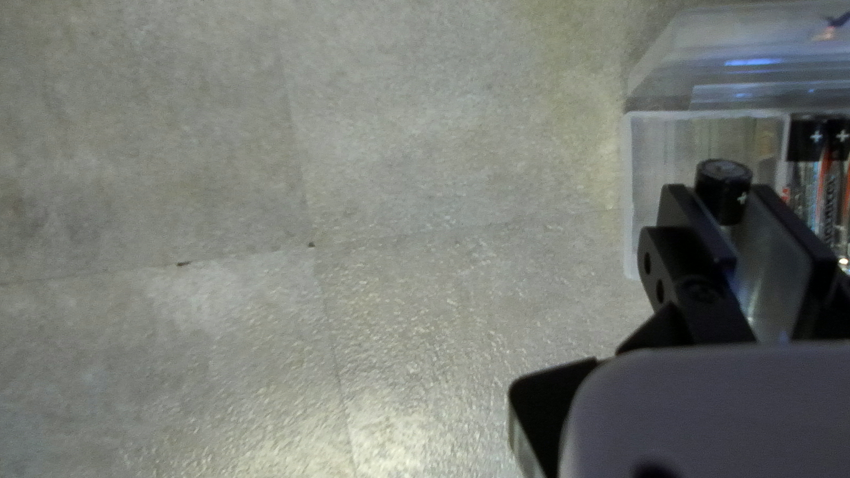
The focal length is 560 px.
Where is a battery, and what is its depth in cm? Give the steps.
Pixel: (724, 180)
Edge pixels: (695, 184), (746, 197)
Apparent size = √((746 - 695)² + (197 - 184)²) = 53 px
True size ≈ 1.3 cm
Depth = focal length · true size / apparent size = 560 · 1.3 / 53 = 13.7 cm
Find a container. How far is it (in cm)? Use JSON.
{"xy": [631, 193], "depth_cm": 20.9}
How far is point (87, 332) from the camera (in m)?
0.228
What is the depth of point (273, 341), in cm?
22.4
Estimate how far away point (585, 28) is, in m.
0.201
